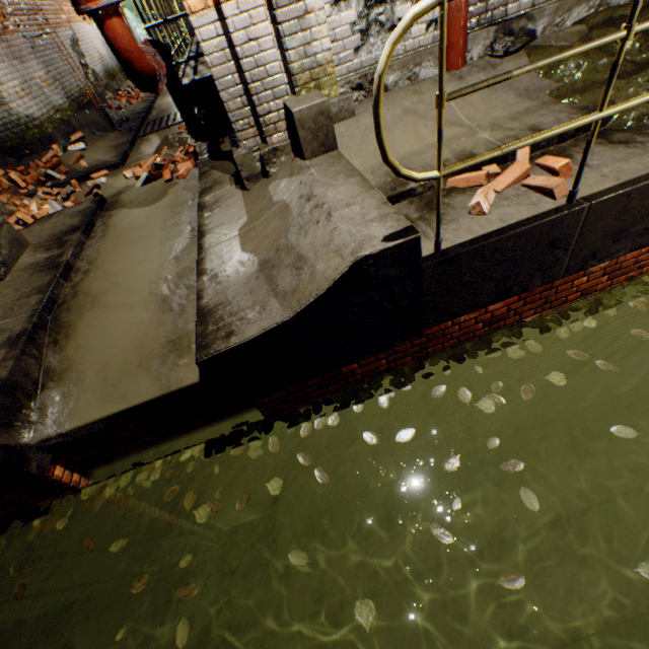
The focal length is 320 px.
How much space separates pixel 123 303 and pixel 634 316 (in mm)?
5565

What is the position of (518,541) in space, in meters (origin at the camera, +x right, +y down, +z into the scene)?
(2.95, 3.29, 4.93)

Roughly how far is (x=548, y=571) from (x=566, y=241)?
5.01m

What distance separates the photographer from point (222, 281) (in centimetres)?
278

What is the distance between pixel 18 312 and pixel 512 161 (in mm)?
4905

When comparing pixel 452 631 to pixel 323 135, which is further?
pixel 452 631

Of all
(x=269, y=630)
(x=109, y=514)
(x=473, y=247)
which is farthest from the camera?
(x=269, y=630)

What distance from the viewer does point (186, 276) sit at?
3281 mm

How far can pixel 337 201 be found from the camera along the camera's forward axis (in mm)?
2525

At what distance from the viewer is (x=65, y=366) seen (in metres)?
2.98

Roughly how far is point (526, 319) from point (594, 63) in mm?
2539

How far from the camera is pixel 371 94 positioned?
340 cm

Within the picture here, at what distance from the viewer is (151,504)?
3.90 m

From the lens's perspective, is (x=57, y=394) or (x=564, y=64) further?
(x=564, y=64)

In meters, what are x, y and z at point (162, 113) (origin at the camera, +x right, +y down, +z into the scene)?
(-4.70, -6.14, 9.42)

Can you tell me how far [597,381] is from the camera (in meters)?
4.79

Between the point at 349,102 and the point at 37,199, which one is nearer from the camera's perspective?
the point at 349,102

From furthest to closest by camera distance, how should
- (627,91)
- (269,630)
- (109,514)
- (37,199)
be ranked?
(37,199) → (269,630) → (109,514) → (627,91)

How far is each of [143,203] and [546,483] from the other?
763 centimetres

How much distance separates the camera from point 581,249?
255 cm

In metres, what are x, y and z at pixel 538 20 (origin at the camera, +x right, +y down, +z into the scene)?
(2.21, -3.14, 3.35)

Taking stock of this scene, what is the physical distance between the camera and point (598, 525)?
488 cm

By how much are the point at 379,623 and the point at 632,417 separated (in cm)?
514
